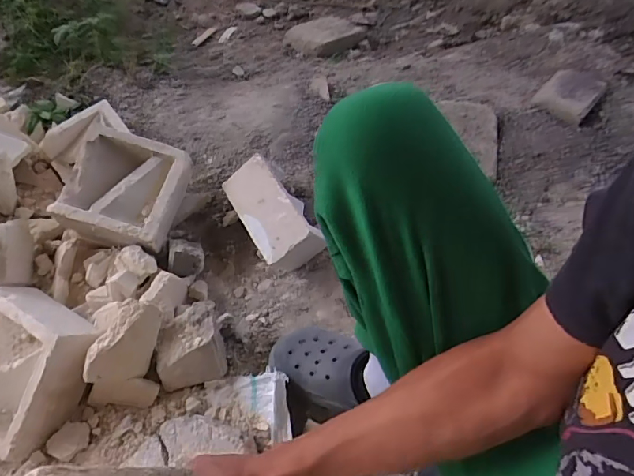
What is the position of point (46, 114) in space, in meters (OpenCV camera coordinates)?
(-0.627, -0.285, 0.945)

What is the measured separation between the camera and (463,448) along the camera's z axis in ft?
1.282

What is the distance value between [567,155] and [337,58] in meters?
0.678

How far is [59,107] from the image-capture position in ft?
3.330

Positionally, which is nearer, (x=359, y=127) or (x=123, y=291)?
(x=359, y=127)

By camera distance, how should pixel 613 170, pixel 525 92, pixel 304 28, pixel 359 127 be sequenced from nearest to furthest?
pixel 359 127, pixel 613 170, pixel 525 92, pixel 304 28

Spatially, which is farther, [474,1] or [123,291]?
[474,1]

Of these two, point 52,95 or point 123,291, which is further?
point 52,95

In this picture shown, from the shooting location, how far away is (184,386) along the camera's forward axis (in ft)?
2.342

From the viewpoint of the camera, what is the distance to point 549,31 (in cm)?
113.6

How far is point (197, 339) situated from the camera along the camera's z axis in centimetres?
68.4

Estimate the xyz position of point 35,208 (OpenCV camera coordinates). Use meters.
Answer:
(-0.602, -0.062, 0.879)

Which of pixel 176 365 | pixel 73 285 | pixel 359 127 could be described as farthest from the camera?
pixel 73 285

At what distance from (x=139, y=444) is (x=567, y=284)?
63.2 centimetres

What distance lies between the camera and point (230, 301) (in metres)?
0.822

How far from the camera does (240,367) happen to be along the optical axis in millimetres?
757

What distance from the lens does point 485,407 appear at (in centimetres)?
38.3

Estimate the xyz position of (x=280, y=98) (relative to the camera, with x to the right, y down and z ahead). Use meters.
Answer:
(-0.093, -0.346, 1.062)

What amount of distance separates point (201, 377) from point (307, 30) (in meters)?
1.170

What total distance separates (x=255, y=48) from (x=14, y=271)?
3.319 ft

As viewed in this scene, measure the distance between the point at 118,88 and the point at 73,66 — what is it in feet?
0.530

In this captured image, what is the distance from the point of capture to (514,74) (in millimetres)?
1080

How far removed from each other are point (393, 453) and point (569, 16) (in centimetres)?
124.2
